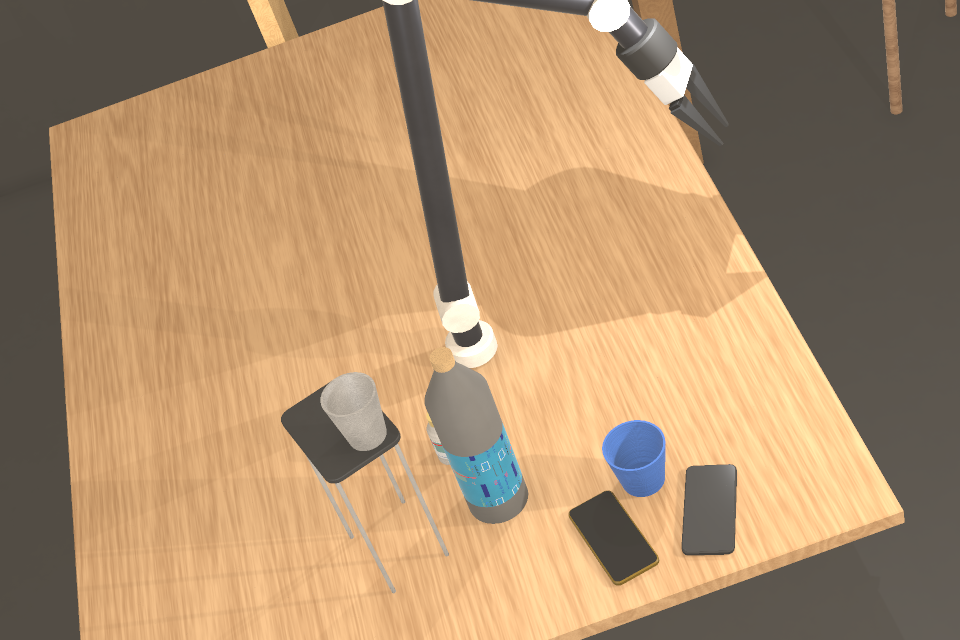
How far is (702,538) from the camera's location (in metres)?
2.043

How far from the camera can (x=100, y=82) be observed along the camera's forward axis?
414.8 centimetres

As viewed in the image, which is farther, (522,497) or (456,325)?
(456,325)

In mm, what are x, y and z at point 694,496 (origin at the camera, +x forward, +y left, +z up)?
(2092, -293, -241)

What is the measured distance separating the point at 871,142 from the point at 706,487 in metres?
1.731

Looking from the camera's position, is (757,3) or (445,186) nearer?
(445,186)

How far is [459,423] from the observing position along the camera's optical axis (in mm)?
1997

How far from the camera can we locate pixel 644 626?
285.6 cm

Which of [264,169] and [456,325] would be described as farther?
[264,169]

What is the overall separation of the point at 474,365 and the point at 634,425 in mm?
336

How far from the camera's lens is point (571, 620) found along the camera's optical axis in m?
2.017

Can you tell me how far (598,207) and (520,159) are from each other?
0.678 ft

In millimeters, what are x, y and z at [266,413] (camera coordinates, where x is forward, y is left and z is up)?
(2415, 337, -147)

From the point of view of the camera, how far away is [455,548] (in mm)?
2144

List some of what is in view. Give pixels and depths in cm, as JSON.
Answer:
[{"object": "phone", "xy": [709, 510], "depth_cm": 207.1}]

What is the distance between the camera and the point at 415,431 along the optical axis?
231.1 cm

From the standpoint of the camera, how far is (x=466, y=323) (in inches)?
90.78

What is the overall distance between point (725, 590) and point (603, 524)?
0.850 m
